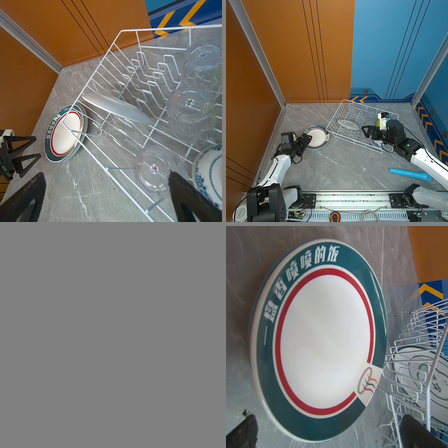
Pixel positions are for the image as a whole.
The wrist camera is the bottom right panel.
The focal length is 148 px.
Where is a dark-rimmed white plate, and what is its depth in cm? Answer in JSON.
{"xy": [322, 340], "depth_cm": 17.8}
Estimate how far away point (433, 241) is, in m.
0.404
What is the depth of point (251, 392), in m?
0.146
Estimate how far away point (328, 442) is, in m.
0.236
